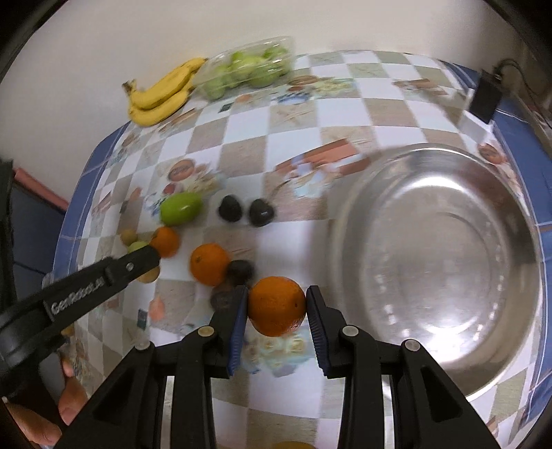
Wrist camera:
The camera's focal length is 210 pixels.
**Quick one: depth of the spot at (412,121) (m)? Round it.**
0.20 meters

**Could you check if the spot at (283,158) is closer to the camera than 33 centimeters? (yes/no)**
Yes

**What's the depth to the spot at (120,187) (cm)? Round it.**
32 centimeters

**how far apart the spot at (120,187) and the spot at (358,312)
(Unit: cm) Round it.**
44 centimeters

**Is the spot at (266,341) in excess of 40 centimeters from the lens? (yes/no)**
No

